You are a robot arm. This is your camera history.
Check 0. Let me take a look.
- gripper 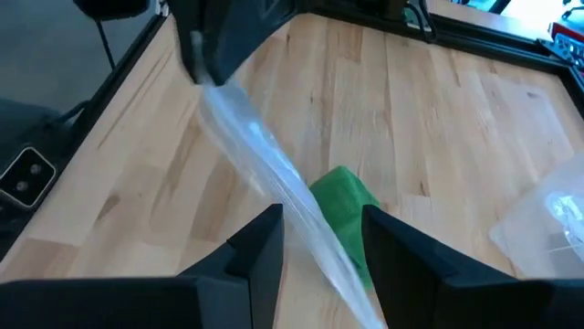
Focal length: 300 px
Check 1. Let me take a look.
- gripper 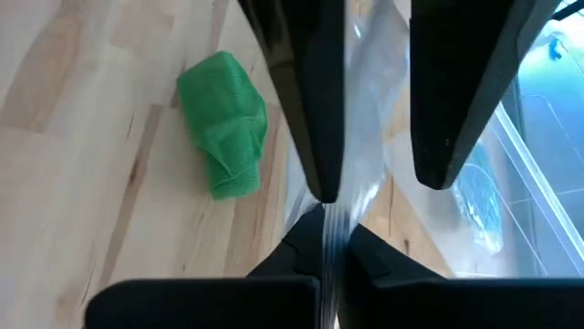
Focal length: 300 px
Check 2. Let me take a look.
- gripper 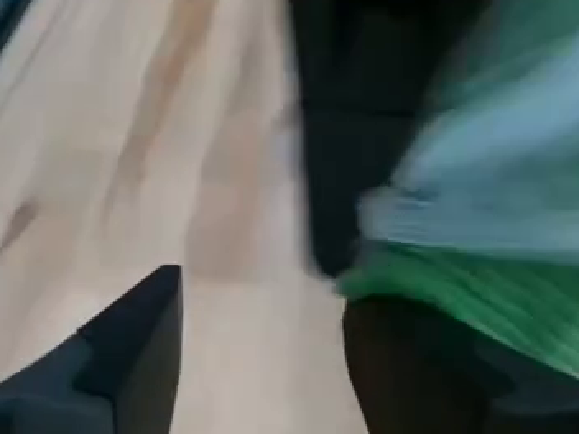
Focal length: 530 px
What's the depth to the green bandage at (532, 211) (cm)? The distance from the camera to the green bandage at (532, 211) comes out to 9.0 cm.
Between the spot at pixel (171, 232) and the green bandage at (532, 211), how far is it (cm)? The 3D distance between the green bandage at (532, 211) and the spot at pixel (171, 232) comes to 18.1 cm.
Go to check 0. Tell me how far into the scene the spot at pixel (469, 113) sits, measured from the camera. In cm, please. The photo places the spot at pixel (469, 113) at a depth of 46.1 cm.
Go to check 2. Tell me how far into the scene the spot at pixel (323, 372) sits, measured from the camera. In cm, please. In camera coordinates, the spot at pixel (323, 372) has a depth of 21.5 cm.
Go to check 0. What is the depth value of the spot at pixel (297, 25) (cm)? The camera sees the spot at pixel (297, 25) at a depth of 50.4 cm.
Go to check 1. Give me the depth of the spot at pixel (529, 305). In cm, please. The photo places the spot at pixel (529, 305) at a depth of 3.6 cm.
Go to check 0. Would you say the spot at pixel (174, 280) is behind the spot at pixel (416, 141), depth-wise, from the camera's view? no
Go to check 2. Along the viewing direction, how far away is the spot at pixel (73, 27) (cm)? Along the camera's viewing axis, the spot at pixel (73, 27) is 32.4 cm out.
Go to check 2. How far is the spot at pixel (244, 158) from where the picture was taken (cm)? The photo places the spot at pixel (244, 158) at a depth of 27.2 cm.
